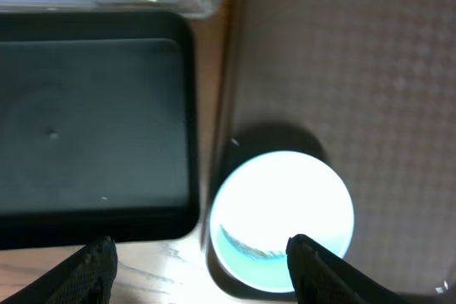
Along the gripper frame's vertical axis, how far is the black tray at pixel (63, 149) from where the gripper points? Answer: down: 38 mm
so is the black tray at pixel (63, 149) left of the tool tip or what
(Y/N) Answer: Y
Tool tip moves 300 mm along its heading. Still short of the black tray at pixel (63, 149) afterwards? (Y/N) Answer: N
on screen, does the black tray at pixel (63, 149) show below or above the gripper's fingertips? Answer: above
